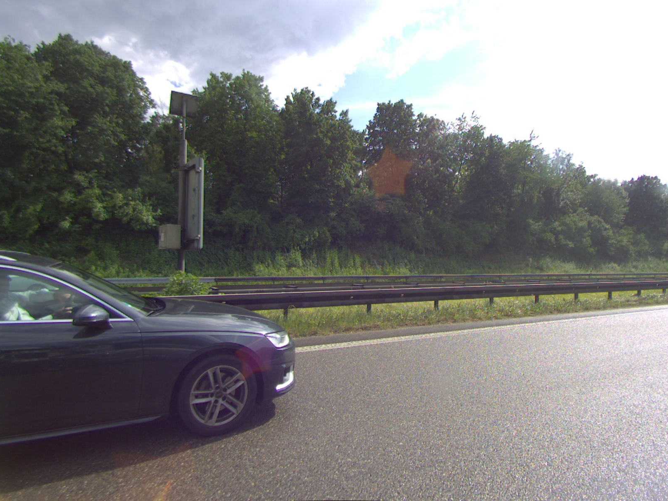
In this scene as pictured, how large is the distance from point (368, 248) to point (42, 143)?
1107 inches

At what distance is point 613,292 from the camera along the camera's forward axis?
47.9ft

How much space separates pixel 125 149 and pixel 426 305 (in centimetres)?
3469

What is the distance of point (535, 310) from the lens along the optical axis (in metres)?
10.7

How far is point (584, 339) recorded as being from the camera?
281 inches

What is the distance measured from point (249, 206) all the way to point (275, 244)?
3.93m

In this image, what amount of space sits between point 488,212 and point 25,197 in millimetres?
45740

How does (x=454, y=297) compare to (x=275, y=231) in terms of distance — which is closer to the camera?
(x=454, y=297)

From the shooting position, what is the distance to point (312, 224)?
3903 centimetres

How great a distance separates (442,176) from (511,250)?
12754 millimetres

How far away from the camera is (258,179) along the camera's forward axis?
37.5 metres

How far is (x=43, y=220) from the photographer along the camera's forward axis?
29172 millimetres

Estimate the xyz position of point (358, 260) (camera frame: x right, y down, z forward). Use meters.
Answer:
(2.25, 0.94, 38.40)

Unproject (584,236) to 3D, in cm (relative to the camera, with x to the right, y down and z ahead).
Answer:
(3523, -191, 5710)

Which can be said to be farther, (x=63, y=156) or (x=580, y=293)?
(x=63, y=156)

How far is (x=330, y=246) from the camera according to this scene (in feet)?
129

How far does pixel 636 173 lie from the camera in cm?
7852

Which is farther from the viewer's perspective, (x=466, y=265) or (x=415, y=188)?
(x=415, y=188)

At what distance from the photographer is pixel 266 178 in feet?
123

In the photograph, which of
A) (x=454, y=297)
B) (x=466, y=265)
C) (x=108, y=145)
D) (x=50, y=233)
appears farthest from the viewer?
(x=466, y=265)

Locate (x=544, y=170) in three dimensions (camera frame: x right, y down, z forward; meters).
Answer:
(26.45, -9.72, 51.25)

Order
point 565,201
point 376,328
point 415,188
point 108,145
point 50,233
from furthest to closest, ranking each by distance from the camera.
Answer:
point 565,201 → point 415,188 → point 108,145 → point 50,233 → point 376,328

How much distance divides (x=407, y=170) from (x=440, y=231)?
8.26 metres
